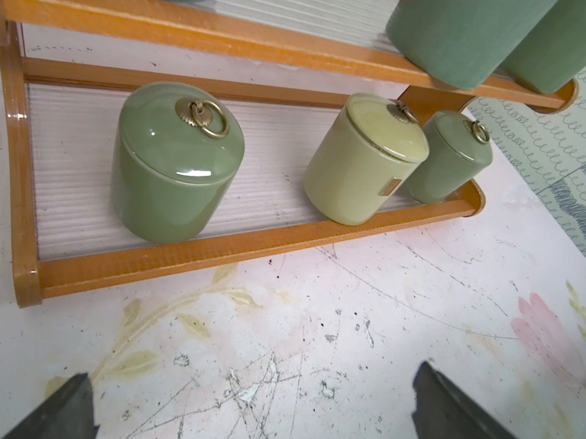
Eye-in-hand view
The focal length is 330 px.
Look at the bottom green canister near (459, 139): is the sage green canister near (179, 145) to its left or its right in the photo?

left

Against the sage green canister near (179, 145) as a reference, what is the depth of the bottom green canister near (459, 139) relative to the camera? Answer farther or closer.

farther

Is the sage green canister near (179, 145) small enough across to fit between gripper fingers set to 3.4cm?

no

